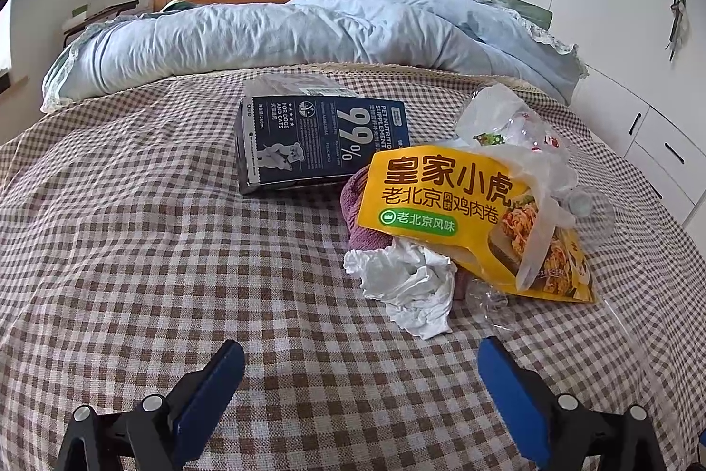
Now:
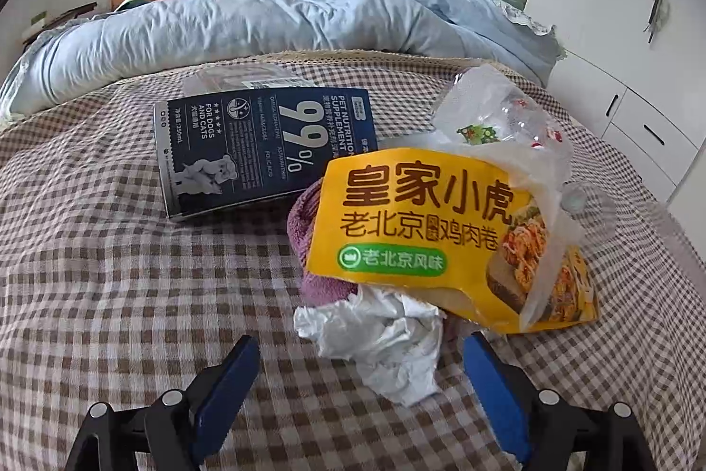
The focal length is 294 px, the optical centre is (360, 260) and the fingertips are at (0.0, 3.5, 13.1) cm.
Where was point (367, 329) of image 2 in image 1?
[397, 273]
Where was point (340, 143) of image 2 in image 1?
[381, 142]
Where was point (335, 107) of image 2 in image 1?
[379, 114]
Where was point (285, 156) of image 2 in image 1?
[340, 148]
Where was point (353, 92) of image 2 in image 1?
[392, 103]
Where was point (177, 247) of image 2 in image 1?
[247, 211]
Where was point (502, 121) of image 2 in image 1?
[514, 132]
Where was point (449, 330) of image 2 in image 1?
[459, 285]
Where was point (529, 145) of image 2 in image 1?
[530, 149]
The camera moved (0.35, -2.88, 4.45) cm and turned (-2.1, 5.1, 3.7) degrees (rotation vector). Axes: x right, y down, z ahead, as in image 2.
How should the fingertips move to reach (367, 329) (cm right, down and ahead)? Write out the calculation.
Same point in image 1: (397, 273)
Lens distortion: small
Without the rotation = (397, 273) rotated by (2.1, -5.1, -3.7) degrees = (371, 261)
Shift in y = 261 - 329 = -68 px
Pixels from centre = 261 - 260 = 1 px
Depth = (focal length * move down - pixels from centre * move ahead) / shift = (294 * (-2.88) - 1 * 4.45) / (-68) = (-846.72 - 4.45) / (-68) = -851.17 / (-68) = 12.5 cm
Right of the camera = (x - centre x) * depth / focal length = (367 - 360) * 12.5 / 294 = 0.3 cm
Down from the camera = (y - centre y) * depth / focal length = (329 - 260) * 12.5 / 294 = 2.9 cm
From the fingertips = (right, down, depth) - fingertips = (0.3, 2.9, 12.5) - (0.0, 3.5, 13.1) = (0.3, -0.6, -0.6) cm
Is that point where the fingertips would close? yes
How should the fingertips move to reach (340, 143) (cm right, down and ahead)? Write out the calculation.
Same point in image 1: (381, 142)
Lens distortion: too large to triangulate
Estimated depth ~ 16.0 cm
Right of the camera ~ -1.2 cm
Down from the camera ~ -6.8 cm
From the fingertips = (right, down, depth) - fingertips = (-1.2, -6.8, 16.0) - (0.0, 3.5, 13.1) = (-1.2, -10.3, 2.9) cm
Is that point where the fingertips would close? no
